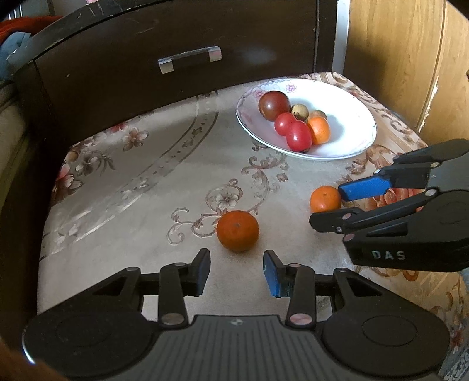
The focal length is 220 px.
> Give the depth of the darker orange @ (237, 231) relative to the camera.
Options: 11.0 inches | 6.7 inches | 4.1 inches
6.7 inches
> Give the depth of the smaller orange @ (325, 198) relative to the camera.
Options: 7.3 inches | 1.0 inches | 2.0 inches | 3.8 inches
7.3 inches
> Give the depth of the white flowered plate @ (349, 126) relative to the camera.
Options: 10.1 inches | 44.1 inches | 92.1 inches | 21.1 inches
10.1 inches
